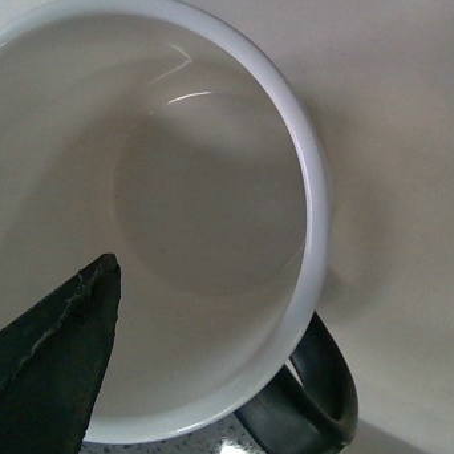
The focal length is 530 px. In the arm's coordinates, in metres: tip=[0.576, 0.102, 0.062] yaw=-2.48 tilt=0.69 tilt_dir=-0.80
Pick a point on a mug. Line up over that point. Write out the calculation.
Mug: pixel (197, 114)
Where the gripper would land: (337, 270)
Error right in the picture ≈ -0.053 m
Error up in the picture ≈ 0.050 m
Picture right, in the arm's axes = (cos(yaw), sin(yaw)) = (cos(-2.48), sin(-2.48)) = (-0.789, -0.614)
Picture up, in the arm's axes = (-sin(yaw), cos(yaw)) = (0.614, -0.789)
Move = error right × picture right + error up × picture up = -0.053 × (-0.789, -0.614) + 0.050 × (0.614, -0.789) = (0.073, -0.007) m
Target = tip + move = (0.576, 0.102) + (0.073, -0.007) = (0.649, 0.095) m
Distance to move = √(0.073² + (-0.007)²) = 0.073 m
Already lined up (within 0.02 m)? 0.073 ≥ 0.02, so no
